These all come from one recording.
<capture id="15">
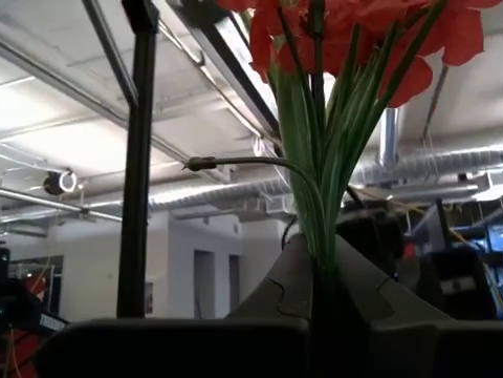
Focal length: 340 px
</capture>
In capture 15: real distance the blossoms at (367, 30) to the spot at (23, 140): 4.55 m
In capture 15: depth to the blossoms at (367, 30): 0.09 m
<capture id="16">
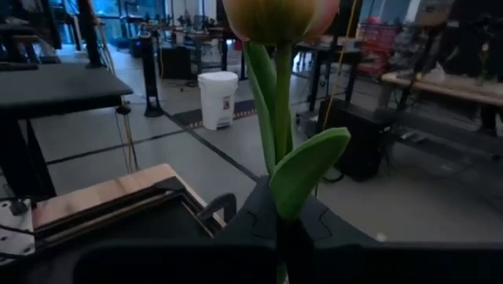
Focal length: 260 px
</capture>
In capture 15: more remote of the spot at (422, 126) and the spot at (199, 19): the spot at (422, 126)
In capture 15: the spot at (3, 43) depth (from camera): 2.38 m
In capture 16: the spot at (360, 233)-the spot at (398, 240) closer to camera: the spot at (360, 233)
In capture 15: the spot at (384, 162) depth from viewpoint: 4.18 m
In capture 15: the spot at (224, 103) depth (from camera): 3.06 m
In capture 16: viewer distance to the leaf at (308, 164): 0.07 m
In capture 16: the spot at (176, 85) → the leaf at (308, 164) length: 4.55 m
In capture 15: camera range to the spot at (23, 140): 3.88 m
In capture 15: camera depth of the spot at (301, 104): 0.10 m
